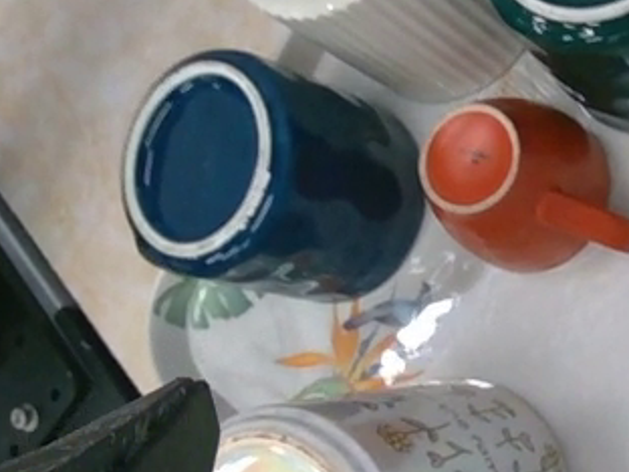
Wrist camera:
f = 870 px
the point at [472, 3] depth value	0.31 m
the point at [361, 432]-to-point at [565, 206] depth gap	0.05 m
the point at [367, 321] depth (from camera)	0.37 m
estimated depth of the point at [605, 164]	0.31 m
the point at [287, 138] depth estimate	0.30 m
